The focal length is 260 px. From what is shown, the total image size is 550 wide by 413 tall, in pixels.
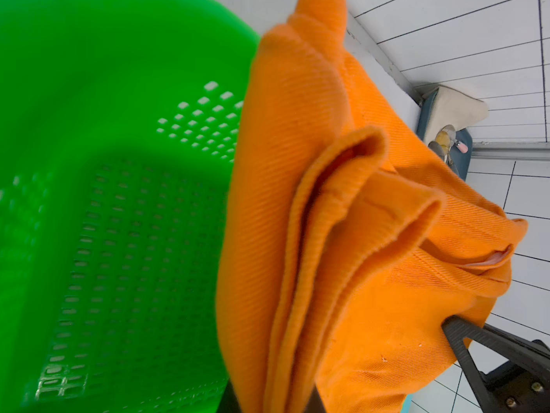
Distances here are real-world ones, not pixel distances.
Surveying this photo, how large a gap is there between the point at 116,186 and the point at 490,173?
2.638 feet

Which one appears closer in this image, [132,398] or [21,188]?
[21,188]

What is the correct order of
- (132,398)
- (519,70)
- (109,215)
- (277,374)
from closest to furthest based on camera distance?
(277,374) → (109,215) → (132,398) → (519,70)

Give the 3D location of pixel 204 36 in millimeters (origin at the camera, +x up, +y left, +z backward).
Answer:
(57, 26, -95)

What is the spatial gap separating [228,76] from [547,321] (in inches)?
31.68

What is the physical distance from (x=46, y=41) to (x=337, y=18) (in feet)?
0.27

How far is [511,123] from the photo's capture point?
0.51m

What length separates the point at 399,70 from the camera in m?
0.40

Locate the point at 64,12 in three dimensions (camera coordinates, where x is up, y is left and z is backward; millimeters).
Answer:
(50, 59, -70)

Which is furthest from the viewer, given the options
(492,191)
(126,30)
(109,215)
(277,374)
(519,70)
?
(492,191)

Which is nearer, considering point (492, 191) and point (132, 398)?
point (132, 398)

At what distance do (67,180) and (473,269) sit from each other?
271 millimetres

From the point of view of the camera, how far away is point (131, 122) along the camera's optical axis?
0.429ft

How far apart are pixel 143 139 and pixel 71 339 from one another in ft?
0.41

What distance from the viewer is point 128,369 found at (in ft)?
0.59

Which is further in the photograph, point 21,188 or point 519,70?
point 519,70

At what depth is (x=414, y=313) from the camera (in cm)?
20.3

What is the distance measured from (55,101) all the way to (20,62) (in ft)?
0.06

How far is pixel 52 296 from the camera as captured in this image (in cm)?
13.9

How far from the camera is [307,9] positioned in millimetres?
72

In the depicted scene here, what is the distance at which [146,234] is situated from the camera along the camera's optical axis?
0.17 meters

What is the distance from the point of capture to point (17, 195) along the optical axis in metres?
0.09

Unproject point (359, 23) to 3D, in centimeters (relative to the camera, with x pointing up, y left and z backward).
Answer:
(19.9, -9.7, -31.9)
